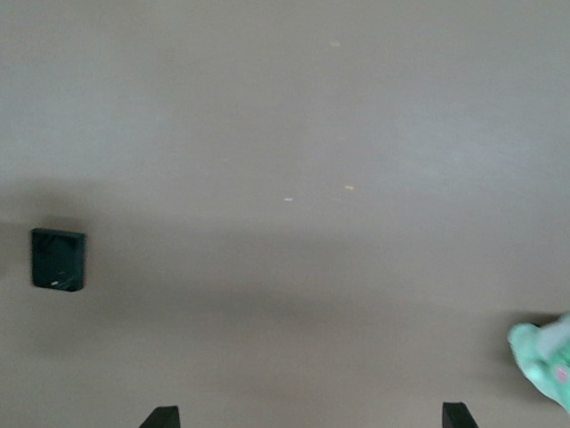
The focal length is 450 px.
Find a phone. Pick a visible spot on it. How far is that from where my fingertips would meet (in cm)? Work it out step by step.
Where the fingertips would meet: at (311, 412), depth ≈ 16.4 cm
Phone: at (59, 259), depth ≈ 61.6 cm
Ahead = object depth - fingertip depth = 61.6 - 16.4 = 45.2 cm
Right of the fingertips ≈ -38.4 cm
Down from the fingertips ≈ -4.7 cm
Distance = √(ahead² + right² + down²) = √(45.2² + (-38.4)² + (-4.7)²) = 59.5 cm
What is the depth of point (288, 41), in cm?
55.6
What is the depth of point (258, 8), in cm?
55.3
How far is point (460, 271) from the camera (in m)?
0.576
